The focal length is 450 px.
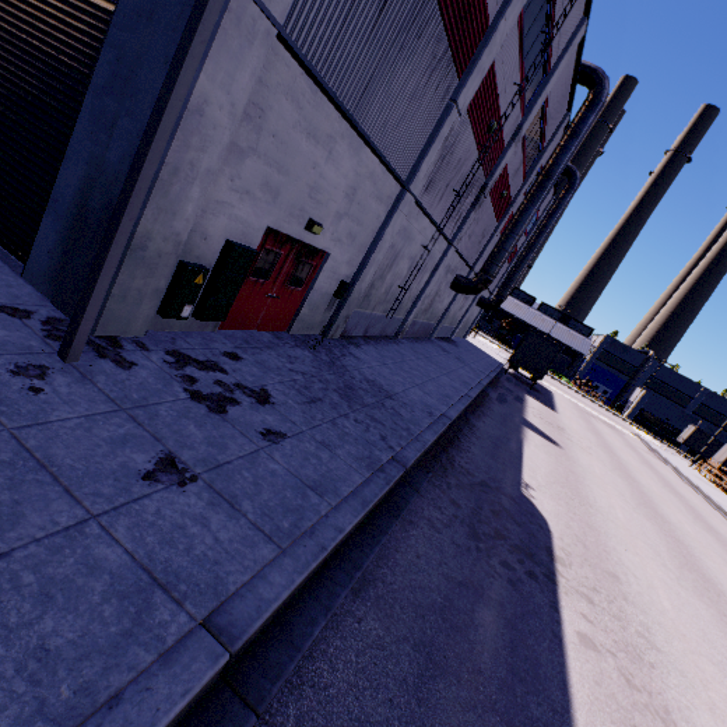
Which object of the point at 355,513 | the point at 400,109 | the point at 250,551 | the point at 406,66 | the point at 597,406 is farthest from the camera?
the point at 597,406

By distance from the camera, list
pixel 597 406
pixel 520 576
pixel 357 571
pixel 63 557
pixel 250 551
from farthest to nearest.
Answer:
1. pixel 597 406
2. pixel 520 576
3. pixel 357 571
4. pixel 250 551
5. pixel 63 557

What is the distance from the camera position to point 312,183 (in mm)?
9039

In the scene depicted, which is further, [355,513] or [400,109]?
[400,109]

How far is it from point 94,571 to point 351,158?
9.02 metres

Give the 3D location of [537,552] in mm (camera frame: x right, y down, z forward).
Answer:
(3186, 3487, 8377)

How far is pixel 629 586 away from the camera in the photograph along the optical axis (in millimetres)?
9302

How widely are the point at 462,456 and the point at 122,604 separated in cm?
907

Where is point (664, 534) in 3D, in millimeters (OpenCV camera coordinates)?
(9814, 5595, 15008)

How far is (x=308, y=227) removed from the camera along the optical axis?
31.6 ft

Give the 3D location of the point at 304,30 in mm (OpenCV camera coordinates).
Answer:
(-910, -5027, 6682)

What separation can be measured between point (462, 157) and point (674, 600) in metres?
13.9

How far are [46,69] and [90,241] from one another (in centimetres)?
341

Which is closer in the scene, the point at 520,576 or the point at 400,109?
the point at 520,576

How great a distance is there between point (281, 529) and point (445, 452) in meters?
6.44

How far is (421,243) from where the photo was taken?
1710 centimetres

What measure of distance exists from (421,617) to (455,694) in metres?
0.83

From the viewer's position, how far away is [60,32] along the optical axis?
6.88 metres

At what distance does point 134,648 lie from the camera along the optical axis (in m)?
2.92

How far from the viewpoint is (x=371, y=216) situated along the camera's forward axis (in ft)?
39.8

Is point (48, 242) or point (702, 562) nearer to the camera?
point (48, 242)

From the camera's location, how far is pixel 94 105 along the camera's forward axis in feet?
20.6

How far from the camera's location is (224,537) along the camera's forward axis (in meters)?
4.21
